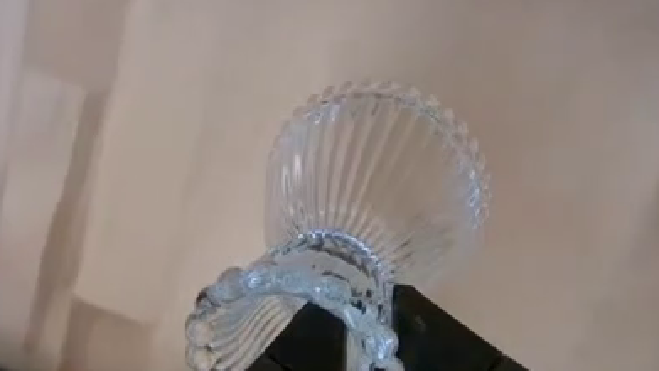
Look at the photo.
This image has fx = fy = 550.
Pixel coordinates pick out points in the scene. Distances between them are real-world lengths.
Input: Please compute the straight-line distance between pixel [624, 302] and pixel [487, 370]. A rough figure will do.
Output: 192mm
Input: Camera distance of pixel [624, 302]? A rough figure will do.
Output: 230mm
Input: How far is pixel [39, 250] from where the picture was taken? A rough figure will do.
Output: 270mm
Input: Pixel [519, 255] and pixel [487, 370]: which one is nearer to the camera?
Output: pixel [487, 370]
